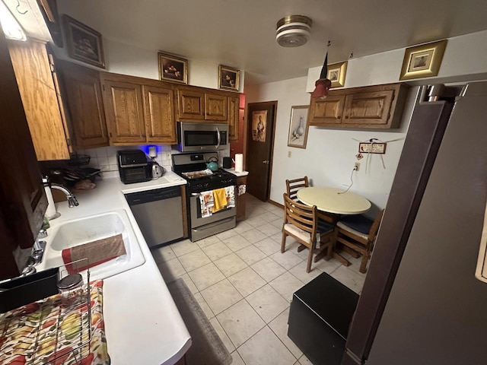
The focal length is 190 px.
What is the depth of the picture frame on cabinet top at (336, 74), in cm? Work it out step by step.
Edges: (337, 62), (337, 88)
True span ≈ 32.3 cm
Span in pixels = 88 - 62 = 26 px
Depth = focal length × true span / span in pixels = 190 × 32.3 / 26 = 236.0 cm
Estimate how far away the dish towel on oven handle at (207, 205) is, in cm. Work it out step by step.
Edges: (205, 191), (208, 216)
True span ≈ 35.0 cm
Span in pixels = √((208 - 205)² + (216 - 191)²) = 25 px
Depth = focal length × true span / span in pixels = 190 × 35.0 / 25 = 266.0 cm
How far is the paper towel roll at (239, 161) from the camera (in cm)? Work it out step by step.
Edges: (238, 153), (238, 172)
True span ≈ 30.8 cm
Span in pixels = 172 - 153 = 19 px
Depth = focal length × true span / span in pixels = 190 × 30.8 / 19 = 308.0 cm
